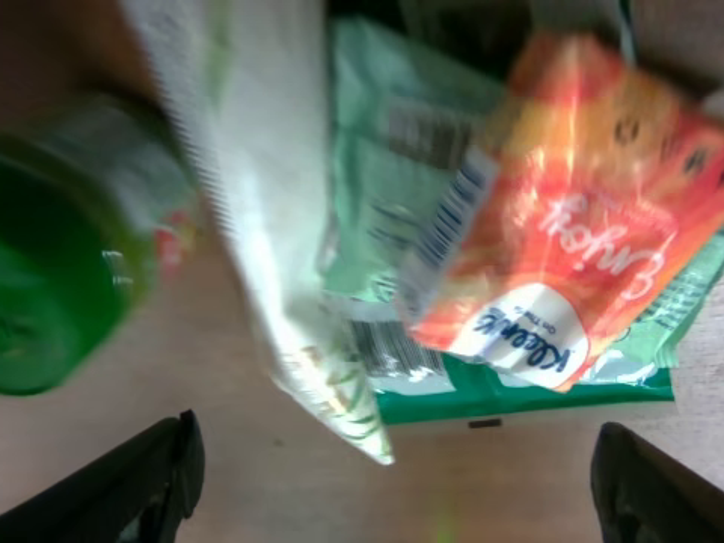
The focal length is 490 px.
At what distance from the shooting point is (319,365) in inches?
6.39

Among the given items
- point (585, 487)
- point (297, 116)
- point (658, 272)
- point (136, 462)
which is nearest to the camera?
point (136, 462)

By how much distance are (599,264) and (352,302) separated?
0.10 metres

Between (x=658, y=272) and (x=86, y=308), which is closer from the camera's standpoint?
(x=658, y=272)

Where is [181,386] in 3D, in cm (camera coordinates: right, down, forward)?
(-9.7, 6.3, 27.0)

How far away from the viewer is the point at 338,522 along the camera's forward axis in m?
0.31

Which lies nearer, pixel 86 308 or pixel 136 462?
pixel 136 462

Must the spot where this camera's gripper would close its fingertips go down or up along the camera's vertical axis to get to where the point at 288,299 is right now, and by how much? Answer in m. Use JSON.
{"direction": "up", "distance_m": 0.026}

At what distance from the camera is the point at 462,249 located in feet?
0.37

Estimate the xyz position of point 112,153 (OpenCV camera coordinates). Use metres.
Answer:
(-0.077, -0.037, 0.154)

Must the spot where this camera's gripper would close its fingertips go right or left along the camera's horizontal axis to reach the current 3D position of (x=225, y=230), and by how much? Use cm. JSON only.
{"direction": "left", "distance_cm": 4.0}

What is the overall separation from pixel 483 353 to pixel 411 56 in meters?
0.08

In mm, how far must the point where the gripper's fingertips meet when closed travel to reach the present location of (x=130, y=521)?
45

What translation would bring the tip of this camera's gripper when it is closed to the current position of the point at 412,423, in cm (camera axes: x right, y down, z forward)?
(2.2, 4.3, 15.6)

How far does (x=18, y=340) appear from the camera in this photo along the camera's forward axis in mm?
133

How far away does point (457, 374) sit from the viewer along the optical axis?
0.670ft

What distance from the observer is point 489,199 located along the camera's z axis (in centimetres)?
10.4

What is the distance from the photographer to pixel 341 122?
134 mm

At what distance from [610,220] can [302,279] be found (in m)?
0.08

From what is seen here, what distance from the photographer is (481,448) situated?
9.91 inches

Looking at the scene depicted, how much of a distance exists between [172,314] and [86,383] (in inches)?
3.54

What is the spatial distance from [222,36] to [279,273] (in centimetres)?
6.0

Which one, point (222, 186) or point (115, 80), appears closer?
point (222, 186)

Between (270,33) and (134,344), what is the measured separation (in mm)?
198

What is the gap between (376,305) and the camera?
0.622 feet

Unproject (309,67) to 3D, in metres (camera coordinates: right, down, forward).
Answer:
(-0.013, -0.051, 0.122)

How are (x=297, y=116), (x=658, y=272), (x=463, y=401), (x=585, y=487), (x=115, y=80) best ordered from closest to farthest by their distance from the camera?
(x=658, y=272) < (x=297, y=116) < (x=115, y=80) < (x=463, y=401) < (x=585, y=487)
